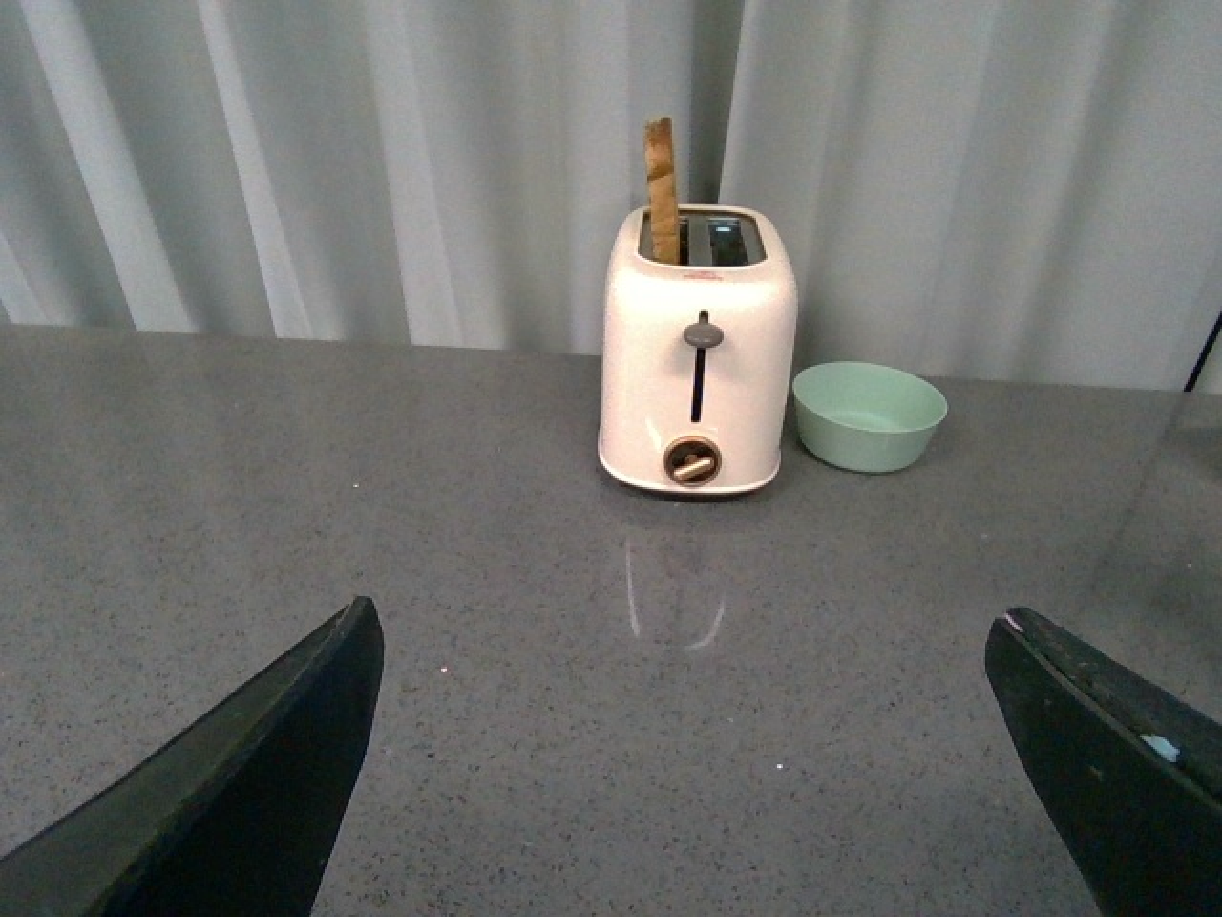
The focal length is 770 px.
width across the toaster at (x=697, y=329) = 12.3 centimetres
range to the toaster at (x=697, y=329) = 46.2 centimetres
